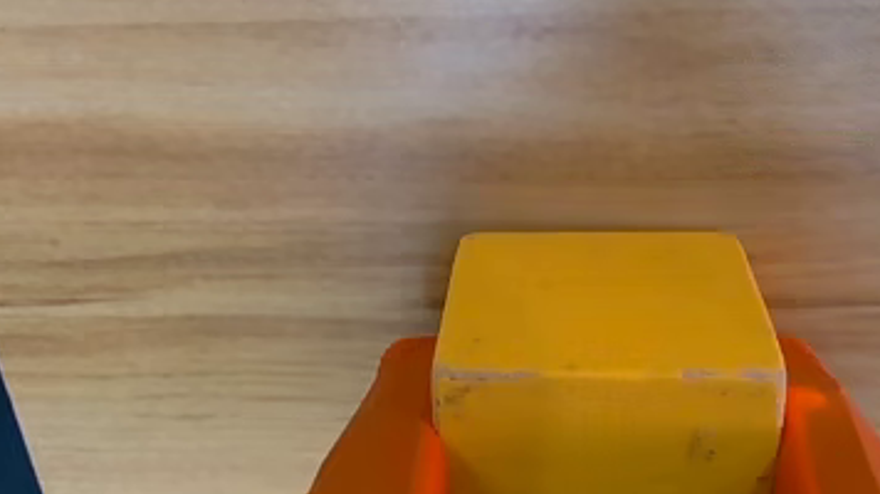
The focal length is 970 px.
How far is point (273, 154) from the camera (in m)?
0.141
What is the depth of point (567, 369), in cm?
11.2
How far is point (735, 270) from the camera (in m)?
0.131
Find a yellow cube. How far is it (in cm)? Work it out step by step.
Pixel: (611, 366)
Endpoints: (436, 423), (779, 423)
Apparent size = 779 - 436 = 343 px
Real size ≈ 4.0 cm
Depth = focal length * real size / apparent size = 970 * 4.0 / 343 = 11.3 cm
